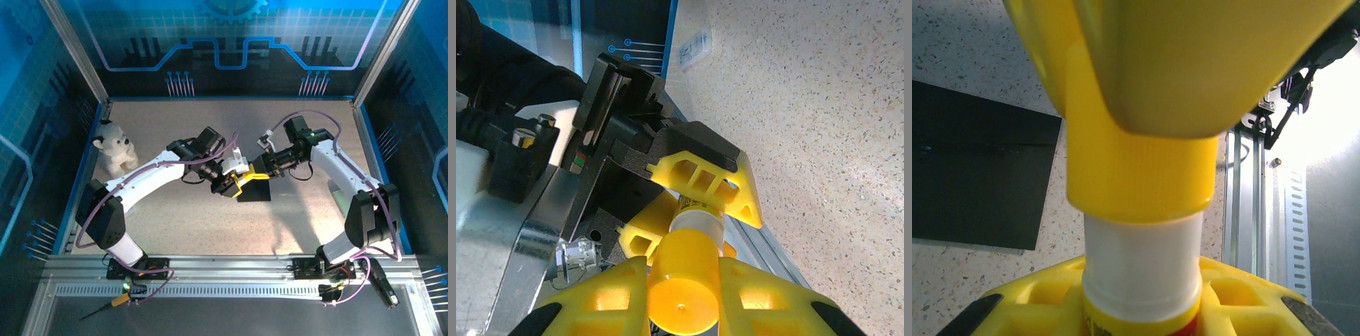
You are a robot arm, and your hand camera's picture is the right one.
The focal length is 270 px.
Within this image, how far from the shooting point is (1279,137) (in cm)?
36.9

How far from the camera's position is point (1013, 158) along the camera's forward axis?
0.790ft

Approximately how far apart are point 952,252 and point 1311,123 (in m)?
0.47

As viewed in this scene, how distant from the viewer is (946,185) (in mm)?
218

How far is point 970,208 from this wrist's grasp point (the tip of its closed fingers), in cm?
18.6

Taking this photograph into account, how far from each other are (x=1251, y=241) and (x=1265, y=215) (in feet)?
0.13

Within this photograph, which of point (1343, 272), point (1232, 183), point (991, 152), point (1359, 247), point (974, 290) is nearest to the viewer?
point (974, 290)

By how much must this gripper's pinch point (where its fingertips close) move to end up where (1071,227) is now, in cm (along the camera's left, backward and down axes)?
(5.9, -15.3, 2.0)

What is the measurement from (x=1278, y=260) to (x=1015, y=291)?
329 mm

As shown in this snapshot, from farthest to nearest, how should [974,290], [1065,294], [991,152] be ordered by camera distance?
[991,152]
[974,290]
[1065,294]

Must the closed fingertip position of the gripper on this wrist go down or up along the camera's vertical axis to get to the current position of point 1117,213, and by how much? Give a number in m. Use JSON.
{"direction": "up", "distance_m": 0.027}

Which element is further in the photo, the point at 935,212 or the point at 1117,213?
the point at 935,212

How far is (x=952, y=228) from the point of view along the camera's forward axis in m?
0.21

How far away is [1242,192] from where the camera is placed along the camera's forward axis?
324 mm

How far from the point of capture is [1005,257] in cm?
22.2

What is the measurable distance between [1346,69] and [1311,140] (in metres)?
0.20

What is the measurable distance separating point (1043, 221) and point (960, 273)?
7.1 centimetres

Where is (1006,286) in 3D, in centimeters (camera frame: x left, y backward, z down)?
(3.3, -6.9, 3.0)

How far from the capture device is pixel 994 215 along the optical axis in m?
0.23

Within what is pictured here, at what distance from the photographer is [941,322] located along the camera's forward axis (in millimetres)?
197

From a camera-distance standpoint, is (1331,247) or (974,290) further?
(1331,247)

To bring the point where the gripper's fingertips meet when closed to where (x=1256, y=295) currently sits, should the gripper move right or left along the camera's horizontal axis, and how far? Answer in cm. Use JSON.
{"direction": "right", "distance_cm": 2.8}

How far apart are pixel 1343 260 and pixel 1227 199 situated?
20.0 cm

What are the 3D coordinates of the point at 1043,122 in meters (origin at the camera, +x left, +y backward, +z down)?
(0.087, -0.258, -0.043)

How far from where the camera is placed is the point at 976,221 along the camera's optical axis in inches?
8.63

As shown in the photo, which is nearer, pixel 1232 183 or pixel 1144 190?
pixel 1144 190

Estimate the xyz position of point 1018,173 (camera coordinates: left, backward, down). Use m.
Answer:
(0.104, -0.239, 0.006)
